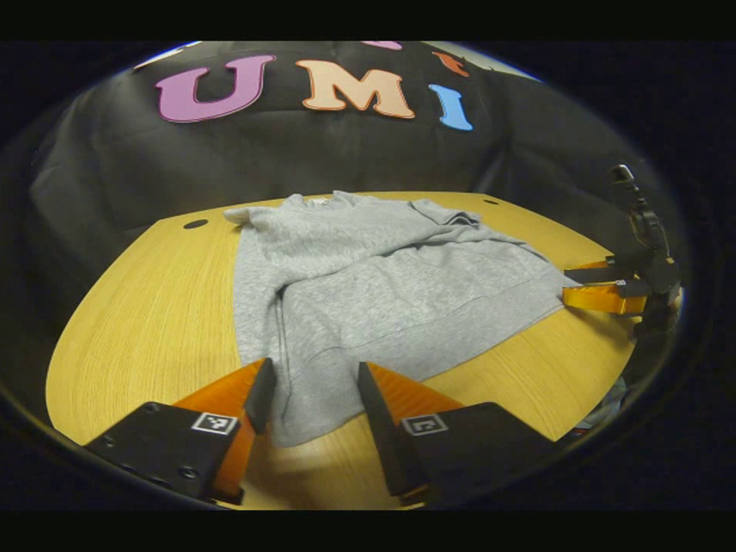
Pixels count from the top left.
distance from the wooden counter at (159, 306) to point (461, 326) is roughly 297mm
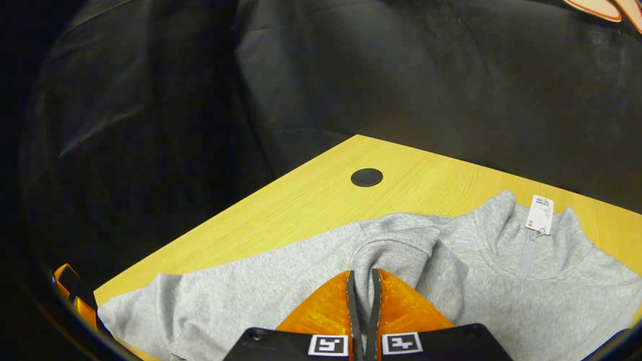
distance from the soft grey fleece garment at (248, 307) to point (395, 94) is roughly 439mm
